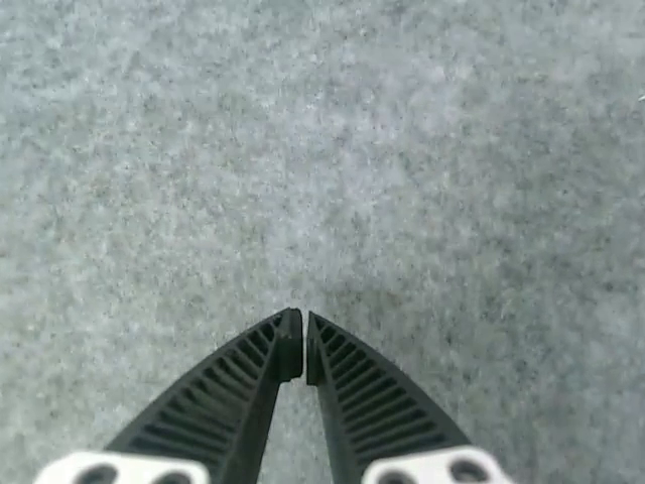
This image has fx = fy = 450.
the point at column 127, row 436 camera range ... 3.2 inches
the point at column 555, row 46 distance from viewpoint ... 6.9 inches
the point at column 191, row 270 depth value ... 6.3 inches
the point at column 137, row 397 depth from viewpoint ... 5.9 inches
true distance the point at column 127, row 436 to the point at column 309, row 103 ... 5.2 inches
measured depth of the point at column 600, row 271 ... 6.0 inches
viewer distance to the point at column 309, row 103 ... 6.9 inches
